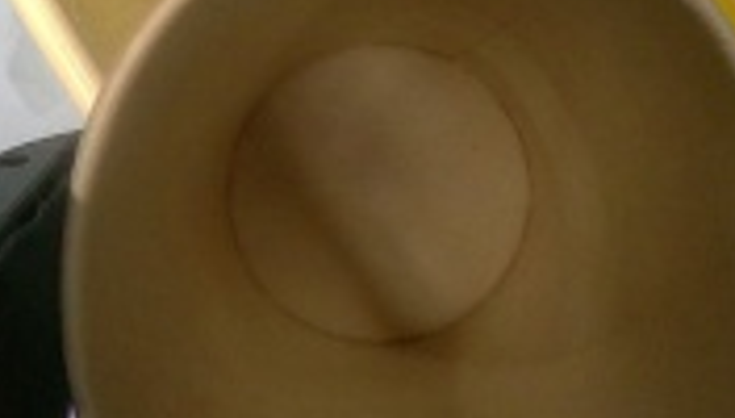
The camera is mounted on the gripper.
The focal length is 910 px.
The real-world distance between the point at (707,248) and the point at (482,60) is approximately 6 cm.
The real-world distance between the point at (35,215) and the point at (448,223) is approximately 9 cm.
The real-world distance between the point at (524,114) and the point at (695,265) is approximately 5 cm.
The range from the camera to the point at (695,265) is 10 cm.
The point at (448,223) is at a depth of 16 cm.
